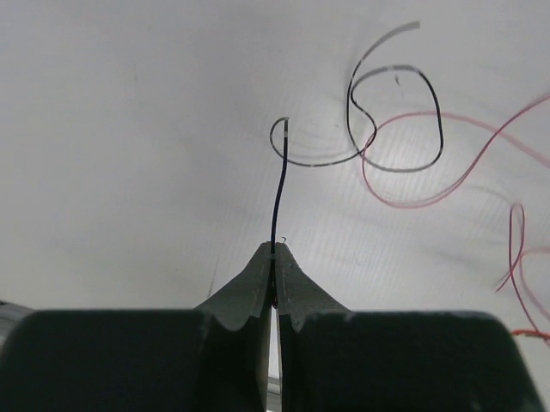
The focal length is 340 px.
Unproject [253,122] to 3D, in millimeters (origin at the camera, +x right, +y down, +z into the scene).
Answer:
(-17, -64, 241)

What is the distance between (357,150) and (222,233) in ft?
0.40

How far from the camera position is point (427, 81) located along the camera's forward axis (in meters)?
0.23

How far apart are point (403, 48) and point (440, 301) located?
0.20 m

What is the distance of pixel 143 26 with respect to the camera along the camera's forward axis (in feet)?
0.74

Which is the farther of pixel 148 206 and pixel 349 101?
pixel 148 206

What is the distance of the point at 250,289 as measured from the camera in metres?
0.09

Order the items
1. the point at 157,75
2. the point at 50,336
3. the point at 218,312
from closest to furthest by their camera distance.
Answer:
the point at 50,336 → the point at 218,312 → the point at 157,75

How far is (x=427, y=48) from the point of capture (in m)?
0.22

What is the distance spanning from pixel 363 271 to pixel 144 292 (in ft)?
0.60

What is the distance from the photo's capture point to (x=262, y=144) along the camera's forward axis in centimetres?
24.5

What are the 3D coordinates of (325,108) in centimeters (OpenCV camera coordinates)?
(3.4, -7.2, 23.7)

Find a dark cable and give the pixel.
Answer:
(279, 193)

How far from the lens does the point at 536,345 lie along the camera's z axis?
0.938ft

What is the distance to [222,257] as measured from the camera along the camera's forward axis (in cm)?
27.2

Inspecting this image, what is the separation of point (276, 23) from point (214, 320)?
0.23m

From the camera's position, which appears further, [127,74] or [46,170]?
[46,170]

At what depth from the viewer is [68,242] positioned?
0.28 m
